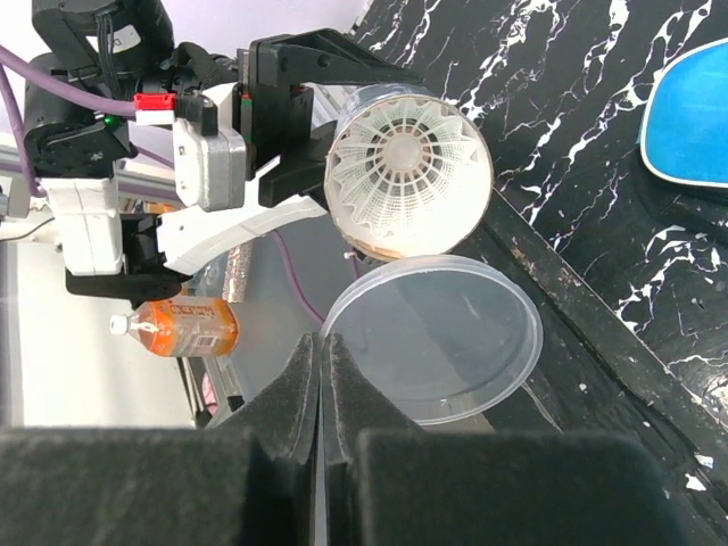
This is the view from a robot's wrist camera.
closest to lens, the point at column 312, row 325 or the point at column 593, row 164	point at column 593, row 164
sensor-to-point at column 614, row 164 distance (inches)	16.6
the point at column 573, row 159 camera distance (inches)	17.6
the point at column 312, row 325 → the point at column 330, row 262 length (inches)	3.8
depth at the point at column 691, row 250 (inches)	14.8
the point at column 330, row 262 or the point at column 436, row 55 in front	point at column 436, row 55
